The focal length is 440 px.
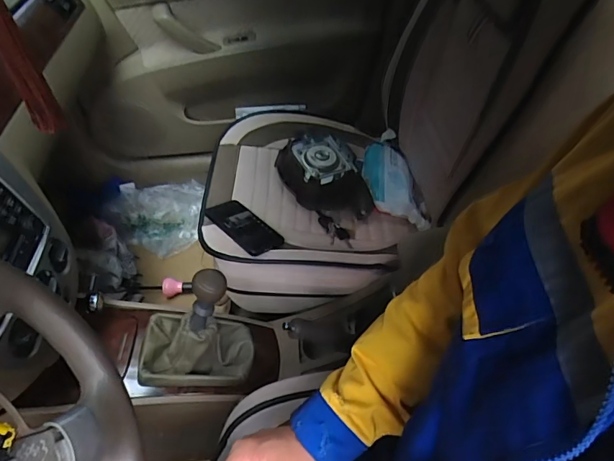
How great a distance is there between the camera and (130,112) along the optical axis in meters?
1.16

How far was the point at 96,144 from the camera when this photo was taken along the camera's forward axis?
1.22 metres

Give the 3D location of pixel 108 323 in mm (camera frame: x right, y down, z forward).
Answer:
(-350, 163, 778)

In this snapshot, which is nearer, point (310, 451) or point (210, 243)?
point (310, 451)

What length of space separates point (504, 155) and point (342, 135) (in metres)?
0.48

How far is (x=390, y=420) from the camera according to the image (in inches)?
17.40

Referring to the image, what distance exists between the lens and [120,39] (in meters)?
1.08

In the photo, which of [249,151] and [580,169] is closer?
[580,169]

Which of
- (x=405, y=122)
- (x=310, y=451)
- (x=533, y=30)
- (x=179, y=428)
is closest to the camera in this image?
(x=310, y=451)

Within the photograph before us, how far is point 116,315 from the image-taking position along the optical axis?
0.79 meters

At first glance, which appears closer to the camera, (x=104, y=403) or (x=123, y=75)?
(x=104, y=403)

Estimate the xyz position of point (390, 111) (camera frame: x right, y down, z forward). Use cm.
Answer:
(19.3, -27.5, 102.0)

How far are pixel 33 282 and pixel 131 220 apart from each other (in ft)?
3.28

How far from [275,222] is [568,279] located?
68.2 cm

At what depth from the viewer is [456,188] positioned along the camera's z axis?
0.68 meters

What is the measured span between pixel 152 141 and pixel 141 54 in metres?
0.24

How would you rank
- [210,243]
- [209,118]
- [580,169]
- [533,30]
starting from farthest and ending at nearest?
1. [209,118]
2. [210,243]
3. [533,30]
4. [580,169]

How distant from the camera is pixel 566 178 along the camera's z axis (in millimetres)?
263

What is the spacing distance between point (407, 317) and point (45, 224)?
1.749 ft

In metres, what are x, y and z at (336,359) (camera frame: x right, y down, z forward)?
(0.049, 0.215, 0.740)

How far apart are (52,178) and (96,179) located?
0.11 m

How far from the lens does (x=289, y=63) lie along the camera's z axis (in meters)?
1.03

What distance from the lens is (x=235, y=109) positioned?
3.882 feet
